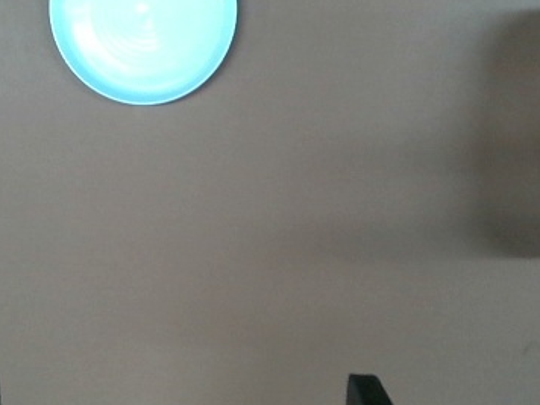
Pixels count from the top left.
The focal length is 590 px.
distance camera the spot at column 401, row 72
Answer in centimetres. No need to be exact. Approximately 61 centimetres.
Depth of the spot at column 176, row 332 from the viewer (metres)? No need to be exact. Approximately 0.65 metres.
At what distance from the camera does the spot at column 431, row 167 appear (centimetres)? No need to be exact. Approximately 63 centimetres.
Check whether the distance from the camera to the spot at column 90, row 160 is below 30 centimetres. No.
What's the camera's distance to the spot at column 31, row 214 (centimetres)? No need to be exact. Approximately 61 centimetres.
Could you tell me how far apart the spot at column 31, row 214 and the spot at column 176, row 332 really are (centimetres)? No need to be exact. Approximately 20 centimetres.
